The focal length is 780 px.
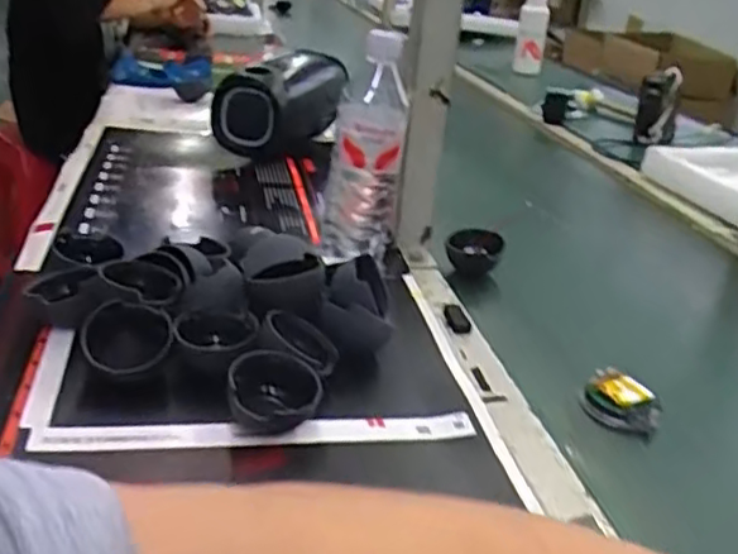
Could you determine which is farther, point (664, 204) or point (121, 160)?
point (664, 204)

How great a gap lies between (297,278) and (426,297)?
17.4 cm

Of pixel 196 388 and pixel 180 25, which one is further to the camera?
pixel 180 25

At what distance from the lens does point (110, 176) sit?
955mm

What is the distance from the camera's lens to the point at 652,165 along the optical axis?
1.181 meters

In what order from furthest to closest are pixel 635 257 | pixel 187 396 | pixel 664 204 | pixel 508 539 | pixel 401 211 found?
pixel 635 257, pixel 664 204, pixel 401 211, pixel 187 396, pixel 508 539

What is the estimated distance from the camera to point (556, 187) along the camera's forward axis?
1.727 metres

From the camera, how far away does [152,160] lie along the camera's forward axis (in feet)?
3.358

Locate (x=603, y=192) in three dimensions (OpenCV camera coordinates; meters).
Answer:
(0.488, -0.175, 1.630)

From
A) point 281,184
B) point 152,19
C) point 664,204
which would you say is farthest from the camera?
point 152,19

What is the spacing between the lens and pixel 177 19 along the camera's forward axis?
6.150ft

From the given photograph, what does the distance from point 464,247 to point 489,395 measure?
0.241 m

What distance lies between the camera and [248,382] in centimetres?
53.0

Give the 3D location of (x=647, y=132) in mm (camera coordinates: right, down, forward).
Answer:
(495, -257, 1391)

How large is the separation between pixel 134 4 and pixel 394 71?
1.253 m

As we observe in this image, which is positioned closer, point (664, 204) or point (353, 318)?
point (353, 318)

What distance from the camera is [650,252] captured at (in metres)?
1.632

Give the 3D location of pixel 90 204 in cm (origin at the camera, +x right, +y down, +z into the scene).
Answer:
(-30.7, -8.0, 86.3)

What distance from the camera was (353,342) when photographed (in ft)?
2.028

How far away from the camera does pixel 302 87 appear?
1151 millimetres

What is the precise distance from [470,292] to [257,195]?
11.46 inches

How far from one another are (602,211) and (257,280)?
1198mm

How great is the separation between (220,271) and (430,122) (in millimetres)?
285
